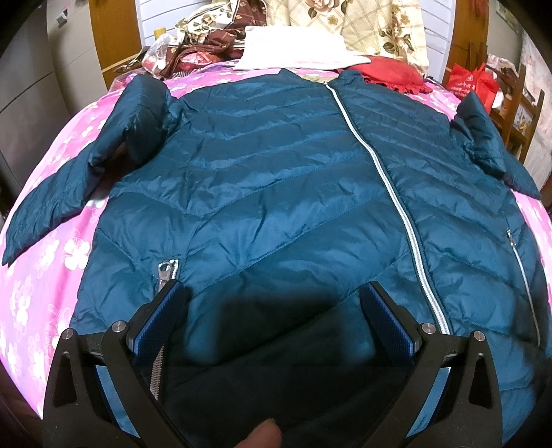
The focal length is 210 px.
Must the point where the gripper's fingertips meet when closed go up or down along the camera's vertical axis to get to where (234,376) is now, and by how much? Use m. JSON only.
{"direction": "down", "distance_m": 0.041}

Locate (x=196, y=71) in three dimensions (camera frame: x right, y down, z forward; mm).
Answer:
(-271, -545, 570)

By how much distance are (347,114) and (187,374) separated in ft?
1.10

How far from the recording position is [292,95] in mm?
288

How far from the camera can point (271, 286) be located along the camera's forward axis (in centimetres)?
11.7

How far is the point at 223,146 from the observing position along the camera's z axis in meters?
0.20

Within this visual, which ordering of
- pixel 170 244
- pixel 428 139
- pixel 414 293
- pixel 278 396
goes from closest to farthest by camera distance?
pixel 278 396 < pixel 414 293 < pixel 170 244 < pixel 428 139

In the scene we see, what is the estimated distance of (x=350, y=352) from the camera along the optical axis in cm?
9.2

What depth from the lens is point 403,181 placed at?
0.552 feet

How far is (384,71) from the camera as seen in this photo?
1.486ft

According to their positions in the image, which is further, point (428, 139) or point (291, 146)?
point (428, 139)

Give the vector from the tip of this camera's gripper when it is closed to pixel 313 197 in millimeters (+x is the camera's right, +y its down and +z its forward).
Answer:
(28, -54, 17)

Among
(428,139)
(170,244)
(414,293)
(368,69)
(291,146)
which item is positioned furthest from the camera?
(368,69)

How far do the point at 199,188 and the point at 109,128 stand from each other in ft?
0.42

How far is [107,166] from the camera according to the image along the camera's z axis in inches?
7.14

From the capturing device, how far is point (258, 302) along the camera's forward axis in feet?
0.36

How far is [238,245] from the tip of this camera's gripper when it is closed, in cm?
3.1

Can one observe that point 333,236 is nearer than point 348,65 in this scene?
Yes

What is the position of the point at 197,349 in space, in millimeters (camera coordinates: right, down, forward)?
(-41, 67, 95)

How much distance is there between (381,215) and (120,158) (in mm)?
272

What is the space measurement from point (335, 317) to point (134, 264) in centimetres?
13.4

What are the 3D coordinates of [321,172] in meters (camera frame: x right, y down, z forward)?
(0.038, -0.043, 0.165)

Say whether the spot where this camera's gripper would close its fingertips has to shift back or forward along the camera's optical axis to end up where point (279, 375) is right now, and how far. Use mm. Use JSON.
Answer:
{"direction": "back", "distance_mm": 44}

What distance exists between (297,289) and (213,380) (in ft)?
0.23

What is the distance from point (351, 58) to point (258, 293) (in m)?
0.71

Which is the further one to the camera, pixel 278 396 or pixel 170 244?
pixel 170 244

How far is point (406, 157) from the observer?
194mm
